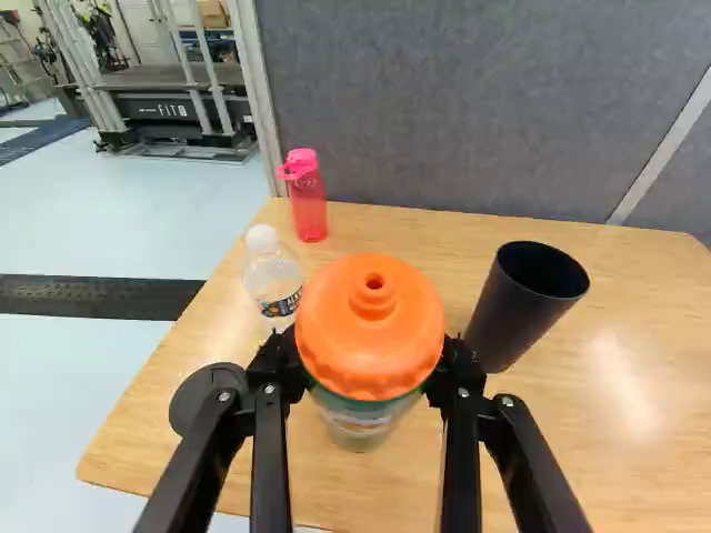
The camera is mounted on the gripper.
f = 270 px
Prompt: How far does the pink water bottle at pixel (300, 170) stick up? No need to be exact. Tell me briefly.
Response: It's 17 cm tall.

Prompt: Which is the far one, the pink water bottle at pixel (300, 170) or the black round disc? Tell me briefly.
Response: My answer is the pink water bottle.

